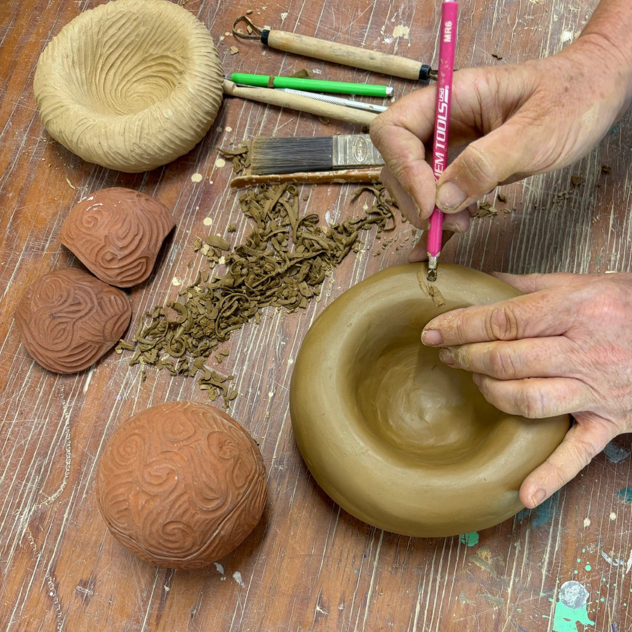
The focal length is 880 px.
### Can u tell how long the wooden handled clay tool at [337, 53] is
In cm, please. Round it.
14

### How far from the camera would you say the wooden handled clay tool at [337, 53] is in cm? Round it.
61

